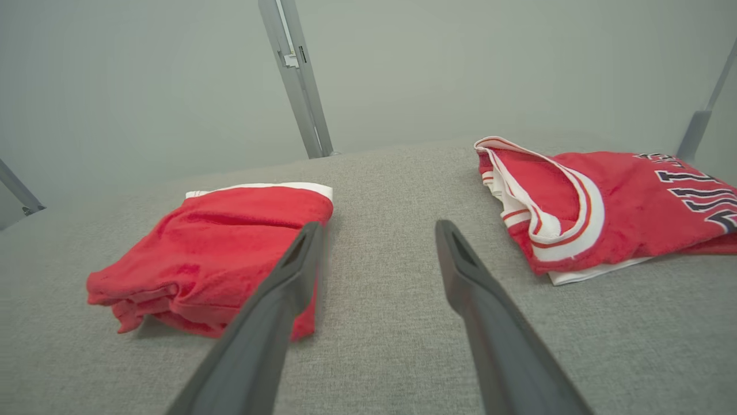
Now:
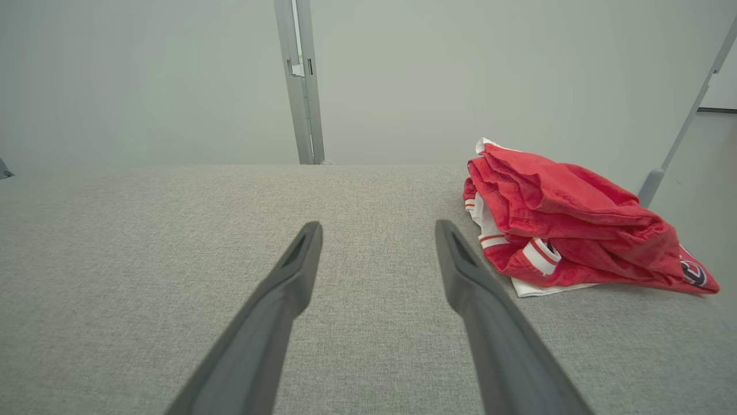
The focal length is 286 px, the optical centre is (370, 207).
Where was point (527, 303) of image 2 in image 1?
[566, 292]
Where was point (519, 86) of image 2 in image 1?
[533, 36]
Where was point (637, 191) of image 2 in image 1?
[679, 140]
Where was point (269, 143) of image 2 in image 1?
[275, 142]
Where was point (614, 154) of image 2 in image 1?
[651, 97]
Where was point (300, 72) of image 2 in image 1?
[294, 63]
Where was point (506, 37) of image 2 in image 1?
out of view
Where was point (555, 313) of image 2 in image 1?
[602, 301]
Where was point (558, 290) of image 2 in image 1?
[603, 271]
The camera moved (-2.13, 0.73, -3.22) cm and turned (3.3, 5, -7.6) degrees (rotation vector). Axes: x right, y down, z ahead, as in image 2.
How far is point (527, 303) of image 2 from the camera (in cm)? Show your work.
Match in image 1: (566, 292)
Lens distortion: small
With the camera's turn undone = (566, 292) rotated by (-3.3, -5, 7.6) degrees = (522, 328)
Parallax in y = 328 - 303 = 25 px
Pixels from centre = 328 - 207 = 121 px
Depth = (focal length * move down - pixels from centre * move ahead) / parallax = (286 * 0.73 - 121 * (-3.22)) / 25 = (208.78 - (-389.62)) / 25 = 598.4 / 25 = 23.9 cm
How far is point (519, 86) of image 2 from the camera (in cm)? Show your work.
Match in image 1: (533, 36)
Lens distortion: small
With the camera's turn undone = (533, 36) rotated by (-3.3, -5, 7.6) degrees = (516, 84)
Parallax in x = 516 - 519 = -3 px, too small to triangulate
Estimated depth: about 68.1 cm
